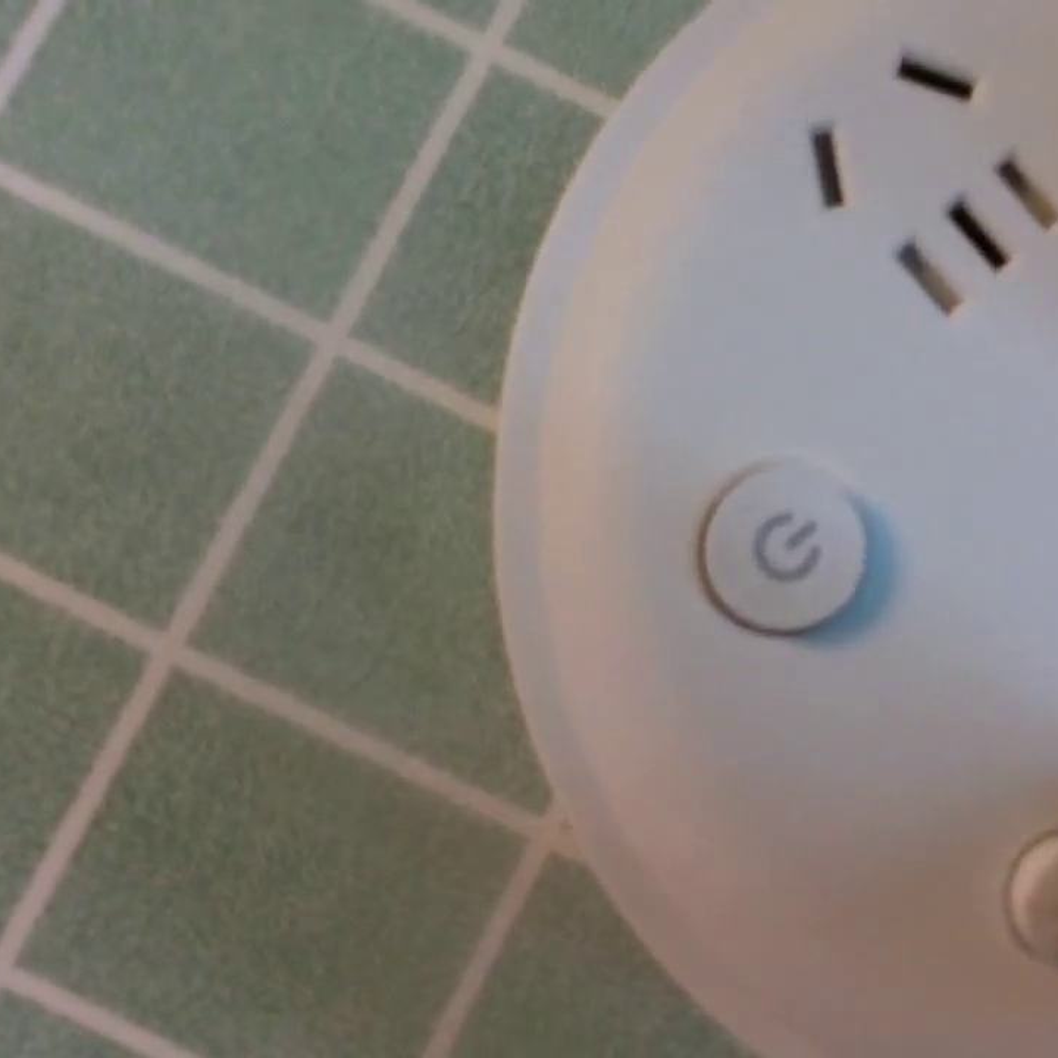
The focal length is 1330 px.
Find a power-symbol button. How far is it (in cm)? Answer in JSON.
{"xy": [782, 545], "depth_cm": 12.2}
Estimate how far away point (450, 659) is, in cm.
15.1
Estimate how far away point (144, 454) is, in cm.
15.0
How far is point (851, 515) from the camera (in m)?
0.122
